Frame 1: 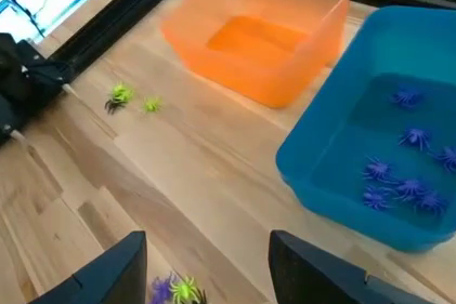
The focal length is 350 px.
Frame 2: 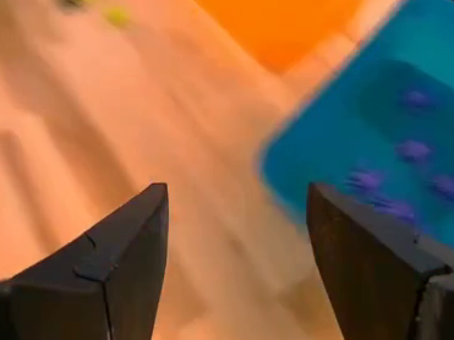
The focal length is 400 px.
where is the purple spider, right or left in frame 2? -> right
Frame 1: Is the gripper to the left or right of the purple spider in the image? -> left
